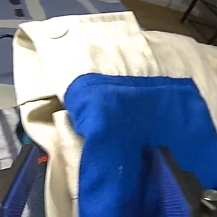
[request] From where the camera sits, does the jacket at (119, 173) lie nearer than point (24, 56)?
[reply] Yep
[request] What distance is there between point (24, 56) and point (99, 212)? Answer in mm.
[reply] 113 mm
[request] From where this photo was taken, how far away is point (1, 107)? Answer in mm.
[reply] 244 mm
